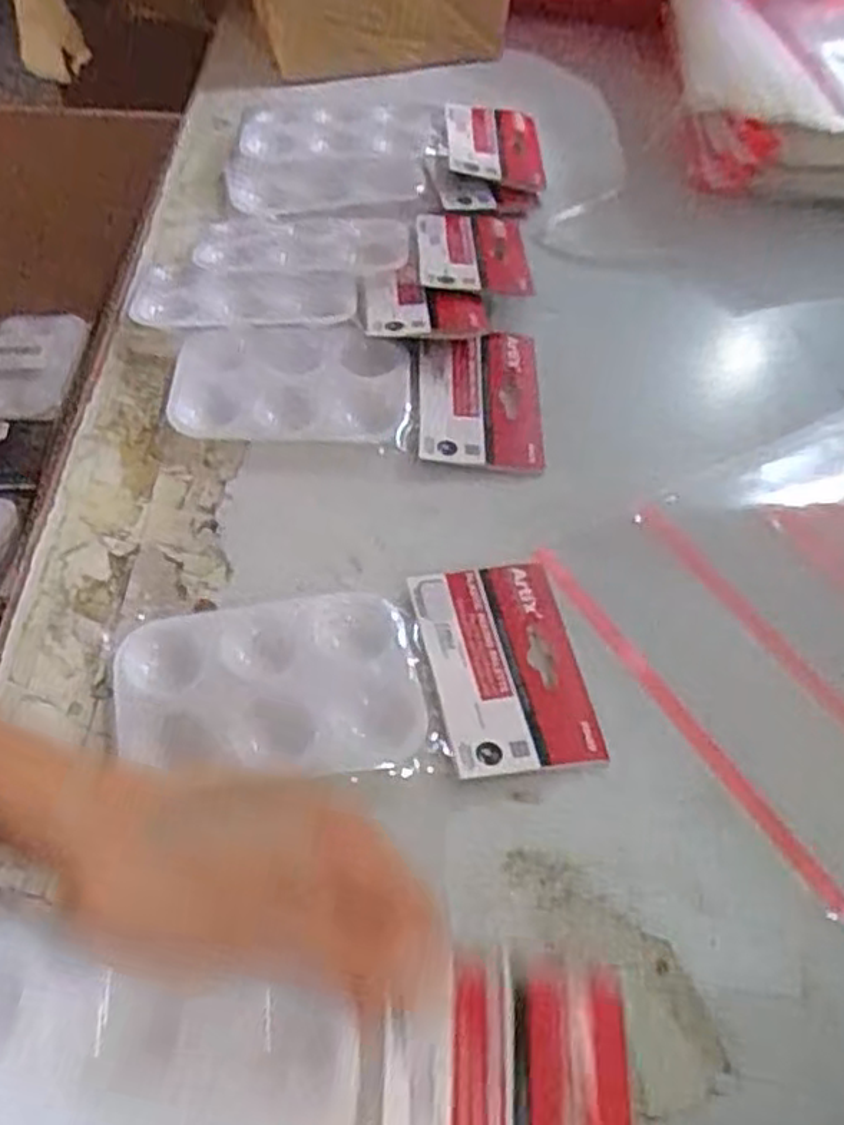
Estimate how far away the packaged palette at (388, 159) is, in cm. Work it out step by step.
Opposite edges: (230, 155), (542, 155)
Physical size ~ 20.1 cm
Size in the image = 542 - 230 = 312 px
Focal length ~ 910 px
Depth = focal length * physical size / size in the image = 910 * 20.1 / 312 = 58.6 cm
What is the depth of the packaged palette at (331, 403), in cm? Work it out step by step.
Opposite edges: (174, 367), (541, 406)
Physical size ~ 19.4 cm
Size in the image = sqrt((541 - 174)**2 + (406 - 367)**2) = 369 px
Depth = focal length * physical size / size in the image = 910 * 19.4 / 369 = 47.8 cm
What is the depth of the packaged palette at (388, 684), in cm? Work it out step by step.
Opposite edges: (113, 722), (576, 659)
Physical size ~ 19.6 cm
Size in the image = sqrt((576 - 113)**2 + (722 - 659)**2) = 467 px
Depth = focal length * physical size / size in the image = 910 * 19.6 / 467 = 38.2 cm
